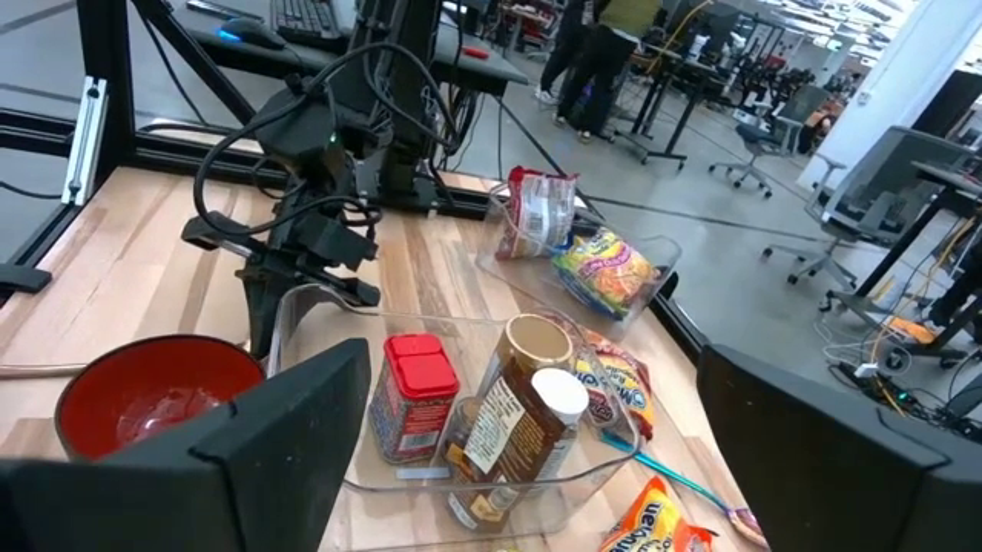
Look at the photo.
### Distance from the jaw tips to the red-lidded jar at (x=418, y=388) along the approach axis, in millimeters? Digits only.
216

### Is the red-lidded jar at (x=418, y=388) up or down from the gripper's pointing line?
down

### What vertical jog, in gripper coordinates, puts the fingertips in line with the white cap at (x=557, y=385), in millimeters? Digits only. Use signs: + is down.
+150

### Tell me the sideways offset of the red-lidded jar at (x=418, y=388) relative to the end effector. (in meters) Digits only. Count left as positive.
+0.064

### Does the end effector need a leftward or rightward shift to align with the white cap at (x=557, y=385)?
right

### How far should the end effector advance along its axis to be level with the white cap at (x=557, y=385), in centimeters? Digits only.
22.5

